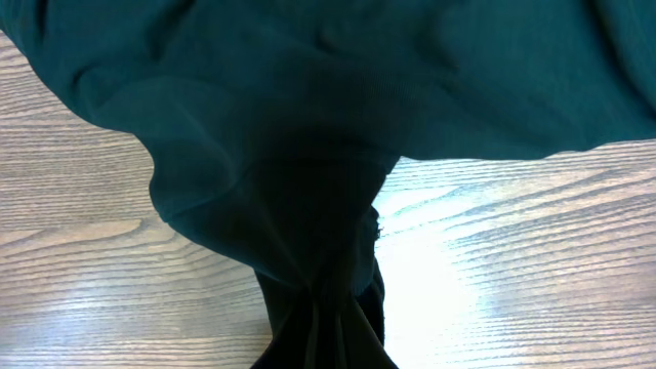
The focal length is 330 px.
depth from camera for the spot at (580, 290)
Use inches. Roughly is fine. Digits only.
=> 11
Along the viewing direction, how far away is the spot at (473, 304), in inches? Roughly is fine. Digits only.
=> 11
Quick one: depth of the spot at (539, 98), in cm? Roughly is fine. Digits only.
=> 22
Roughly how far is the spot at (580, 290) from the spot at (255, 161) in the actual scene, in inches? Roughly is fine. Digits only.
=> 11
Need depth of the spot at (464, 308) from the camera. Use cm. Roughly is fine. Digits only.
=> 28
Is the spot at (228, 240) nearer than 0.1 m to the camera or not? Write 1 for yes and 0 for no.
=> 0
